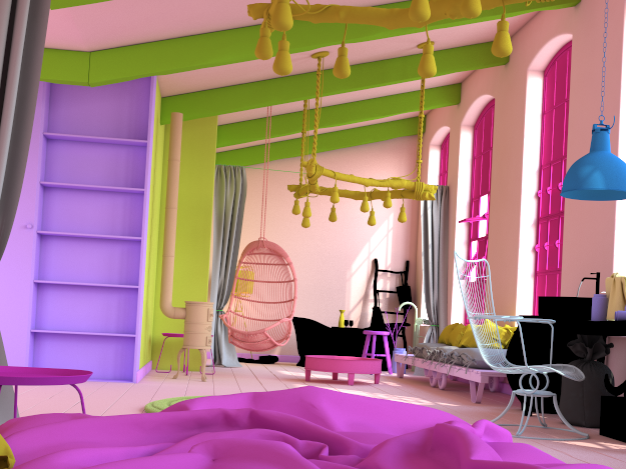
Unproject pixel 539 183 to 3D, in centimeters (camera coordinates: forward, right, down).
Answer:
(977, 249, -56)

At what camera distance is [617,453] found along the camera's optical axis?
16.9ft

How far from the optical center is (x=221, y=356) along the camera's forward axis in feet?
38.9

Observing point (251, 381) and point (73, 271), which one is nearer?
point (73, 271)

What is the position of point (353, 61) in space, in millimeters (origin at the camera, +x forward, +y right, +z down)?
(10126, 453, -1940)

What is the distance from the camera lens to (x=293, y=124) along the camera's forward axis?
12204 millimetres

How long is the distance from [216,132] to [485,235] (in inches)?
158

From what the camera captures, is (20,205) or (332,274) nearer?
(20,205)

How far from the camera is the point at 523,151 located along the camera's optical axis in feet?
32.1

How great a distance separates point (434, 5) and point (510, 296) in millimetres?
5619

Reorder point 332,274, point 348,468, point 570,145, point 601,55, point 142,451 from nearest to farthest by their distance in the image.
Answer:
point 348,468 < point 142,451 < point 601,55 < point 570,145 < point 332,274

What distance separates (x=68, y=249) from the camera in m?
8.76

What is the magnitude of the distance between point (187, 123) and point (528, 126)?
4066 millimetres

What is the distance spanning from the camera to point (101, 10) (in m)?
7.00

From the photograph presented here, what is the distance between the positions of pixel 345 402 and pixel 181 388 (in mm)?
5826

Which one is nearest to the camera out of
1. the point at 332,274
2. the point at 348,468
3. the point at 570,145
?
the point at 348,468

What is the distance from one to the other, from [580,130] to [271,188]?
6819 millimetres

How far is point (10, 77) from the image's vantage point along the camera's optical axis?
13.4ft

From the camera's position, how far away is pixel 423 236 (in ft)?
41.4

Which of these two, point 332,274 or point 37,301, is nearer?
point 37,301

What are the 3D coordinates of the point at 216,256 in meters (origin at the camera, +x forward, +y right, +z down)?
(12.16, -1.31, 0.30)

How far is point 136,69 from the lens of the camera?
795 cm

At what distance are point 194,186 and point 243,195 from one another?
5.05 ft
